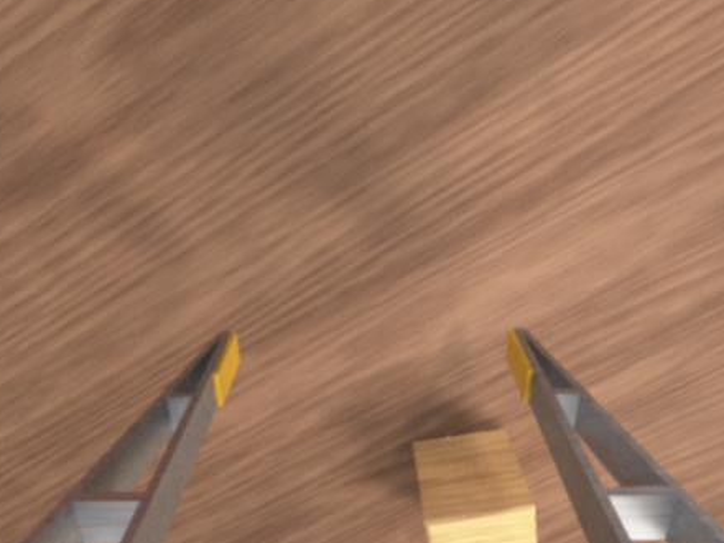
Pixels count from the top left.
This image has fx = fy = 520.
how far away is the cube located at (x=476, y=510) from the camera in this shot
Somewhere near 0.20 m.
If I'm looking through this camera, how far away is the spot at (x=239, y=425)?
I'd say 0.23 m.
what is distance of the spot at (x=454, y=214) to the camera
The camera is 0.19 m from the spot at (x=454, y=214).
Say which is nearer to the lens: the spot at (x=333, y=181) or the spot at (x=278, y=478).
Closer: the spot at (x=333, y=181)
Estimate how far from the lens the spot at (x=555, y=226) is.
Around 0.19 m.
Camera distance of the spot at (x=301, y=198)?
Approximately 0.19 m.
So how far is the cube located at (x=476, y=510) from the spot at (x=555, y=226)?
They're about 0.11 m apart.
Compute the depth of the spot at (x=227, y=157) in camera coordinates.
The camera is 0.18 m from the spot at (x=227, y=157).
